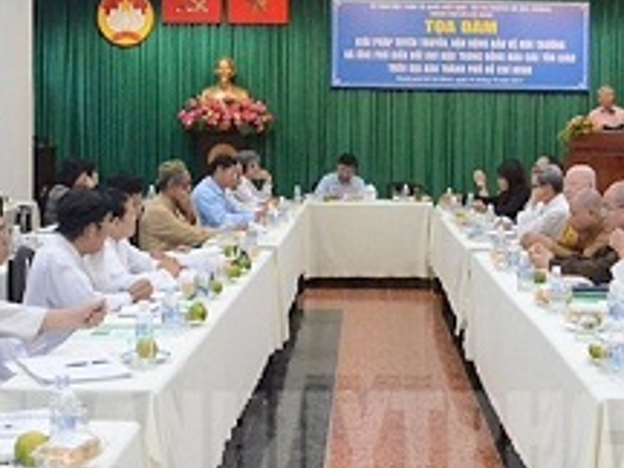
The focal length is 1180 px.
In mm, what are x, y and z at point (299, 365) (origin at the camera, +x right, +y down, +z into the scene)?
(-72, 793, 7162)

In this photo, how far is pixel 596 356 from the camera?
3672mm

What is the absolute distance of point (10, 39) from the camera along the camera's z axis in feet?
34.9

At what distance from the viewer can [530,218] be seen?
795cm

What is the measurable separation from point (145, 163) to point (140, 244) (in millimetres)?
6055

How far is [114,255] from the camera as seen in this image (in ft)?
18.5

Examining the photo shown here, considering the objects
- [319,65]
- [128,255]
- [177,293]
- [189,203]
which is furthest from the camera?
[319,65]

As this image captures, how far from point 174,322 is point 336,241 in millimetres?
6090

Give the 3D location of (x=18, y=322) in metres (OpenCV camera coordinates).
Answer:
(-0.95, 0.29, 3.94)

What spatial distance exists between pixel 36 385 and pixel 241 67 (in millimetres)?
10105

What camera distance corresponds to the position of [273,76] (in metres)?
13.3

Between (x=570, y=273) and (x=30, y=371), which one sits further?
(x=570, y=273)

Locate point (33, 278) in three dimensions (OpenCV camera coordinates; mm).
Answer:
(-1093, 174, 4756)

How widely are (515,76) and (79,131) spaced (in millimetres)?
4956

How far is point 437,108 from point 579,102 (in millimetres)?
1595

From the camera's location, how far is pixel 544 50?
1288 cm

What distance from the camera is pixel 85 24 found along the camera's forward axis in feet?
43.8

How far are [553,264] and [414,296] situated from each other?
425cm

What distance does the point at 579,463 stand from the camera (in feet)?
11.4

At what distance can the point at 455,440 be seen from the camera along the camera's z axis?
217 inches

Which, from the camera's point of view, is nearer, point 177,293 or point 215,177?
point 177,293

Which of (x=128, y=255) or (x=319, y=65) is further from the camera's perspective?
(x=319, y=65)

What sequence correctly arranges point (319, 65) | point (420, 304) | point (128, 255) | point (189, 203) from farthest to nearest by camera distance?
point (319, 65), point (420, 304), point (189, 203), point (128, 255)
